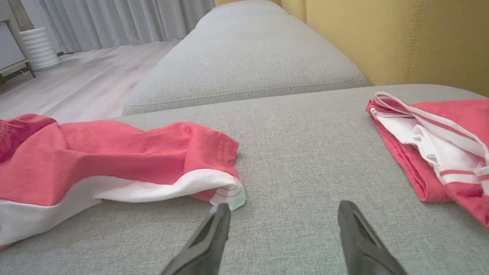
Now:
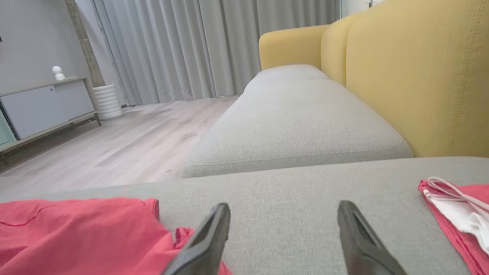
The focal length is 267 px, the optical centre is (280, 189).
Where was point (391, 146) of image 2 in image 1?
[347, 79]
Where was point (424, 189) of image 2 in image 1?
[371, 108]
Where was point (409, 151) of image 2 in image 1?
[365, 83]
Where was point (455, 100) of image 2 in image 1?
[411, 24]
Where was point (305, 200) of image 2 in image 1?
[248, 127]
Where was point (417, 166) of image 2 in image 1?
[369, 93]
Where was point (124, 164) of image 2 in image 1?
[66, 118]
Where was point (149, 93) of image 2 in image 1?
[88, 37]
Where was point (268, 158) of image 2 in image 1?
[217, 94]
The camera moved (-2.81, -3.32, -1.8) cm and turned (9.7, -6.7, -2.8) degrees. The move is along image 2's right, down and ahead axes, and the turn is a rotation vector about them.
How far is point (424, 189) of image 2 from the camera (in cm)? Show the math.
Match in image 1: (371, 108)
Lens distortion: small
Without the rotation = (371, 108) rotated by (-9.7, 6.7, 2.8) degrees = (406, 158)
Shift in y = 158 - 189 = -31 px
Pixels from centre = 158 - 189 = -31 px
Depth = (focal length * move down - pixels from centre * move ahead) / shift = (267 * (-3.32) - (-31) * (-1.8)) / (-31) = (-886.44 - 55.8) / (-31) = -942.24 / (-31) = 30.4 cm
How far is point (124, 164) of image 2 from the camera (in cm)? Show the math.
Match in image 1: (66, 118)
Lens distortion: too large to triangulate
Depth ~ 164.6 cm
